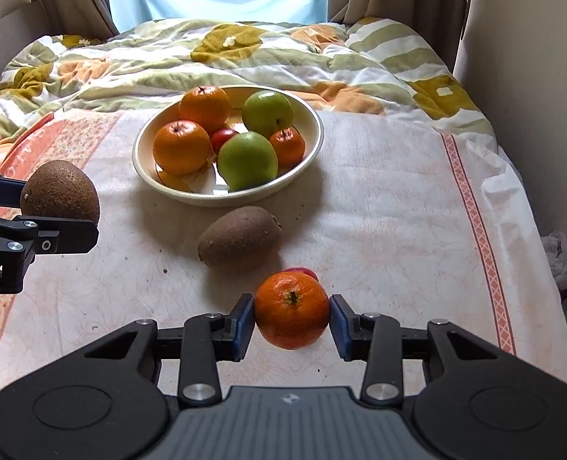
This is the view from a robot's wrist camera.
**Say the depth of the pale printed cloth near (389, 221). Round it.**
11 inches

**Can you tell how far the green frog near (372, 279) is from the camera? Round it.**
not in this picture

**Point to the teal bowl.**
not found

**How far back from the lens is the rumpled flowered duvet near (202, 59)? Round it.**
34 inches

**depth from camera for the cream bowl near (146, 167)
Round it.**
11 inches

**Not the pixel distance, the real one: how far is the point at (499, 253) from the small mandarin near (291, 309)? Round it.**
10 inches

